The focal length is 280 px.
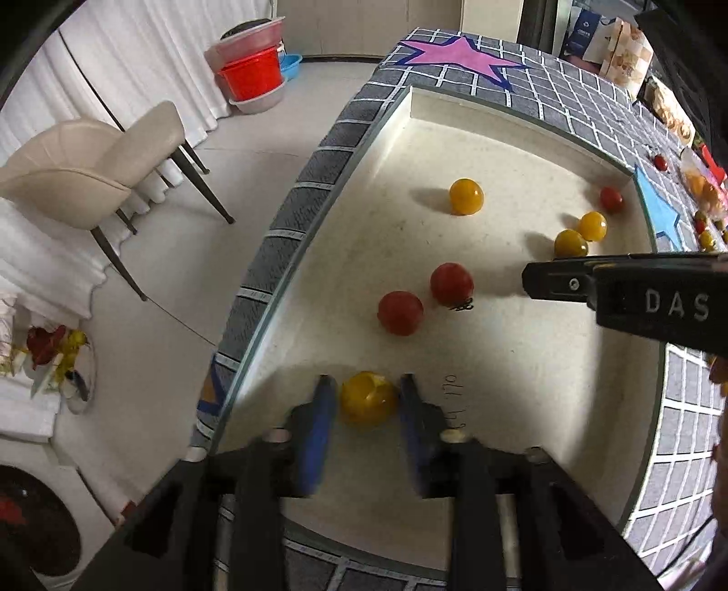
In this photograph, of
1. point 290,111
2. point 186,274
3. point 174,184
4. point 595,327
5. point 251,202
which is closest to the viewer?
point 595,327

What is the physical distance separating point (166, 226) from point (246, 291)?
1145 millimetres

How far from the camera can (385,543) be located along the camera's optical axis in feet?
0.34

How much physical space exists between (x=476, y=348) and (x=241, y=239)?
2.960 ft

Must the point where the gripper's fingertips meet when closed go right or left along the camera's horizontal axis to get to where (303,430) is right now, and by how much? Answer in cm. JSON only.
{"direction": "left", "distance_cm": 2.0}

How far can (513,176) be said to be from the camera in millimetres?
171

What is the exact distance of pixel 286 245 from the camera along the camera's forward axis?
0.17 meters

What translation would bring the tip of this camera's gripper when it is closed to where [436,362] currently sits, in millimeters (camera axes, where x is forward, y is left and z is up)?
(1, -34, 10)

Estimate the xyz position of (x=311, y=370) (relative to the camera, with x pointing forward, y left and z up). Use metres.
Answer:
(0.136, 0.028, -0.030)

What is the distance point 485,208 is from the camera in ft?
0.53

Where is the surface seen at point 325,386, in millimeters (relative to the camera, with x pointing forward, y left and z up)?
(111, 17, -31)

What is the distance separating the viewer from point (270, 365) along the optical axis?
0.12 m

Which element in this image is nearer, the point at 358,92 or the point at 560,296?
the point at 560,296

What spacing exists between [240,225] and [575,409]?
3.299 feet

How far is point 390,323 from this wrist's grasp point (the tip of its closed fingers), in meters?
0.03

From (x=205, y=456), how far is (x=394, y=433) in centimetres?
8.5

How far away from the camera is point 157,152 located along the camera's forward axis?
1.610ft

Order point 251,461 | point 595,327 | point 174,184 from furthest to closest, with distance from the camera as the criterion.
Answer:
point 174,184 > point 595,327 > point 251,461

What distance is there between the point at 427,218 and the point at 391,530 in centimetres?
17.4

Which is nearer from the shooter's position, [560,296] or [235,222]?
[560,296]

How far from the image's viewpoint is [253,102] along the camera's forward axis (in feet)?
3.49

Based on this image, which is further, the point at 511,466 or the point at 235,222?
the point at 235,222

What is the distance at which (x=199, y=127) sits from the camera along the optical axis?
1054 mm

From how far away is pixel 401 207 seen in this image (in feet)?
0.54

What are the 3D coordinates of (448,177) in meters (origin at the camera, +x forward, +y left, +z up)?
(0.172, -0.056, 0.091)

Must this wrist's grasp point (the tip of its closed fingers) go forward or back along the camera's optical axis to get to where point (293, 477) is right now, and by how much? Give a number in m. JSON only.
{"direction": "back", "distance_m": 0.065}

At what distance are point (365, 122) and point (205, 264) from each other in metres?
0.84
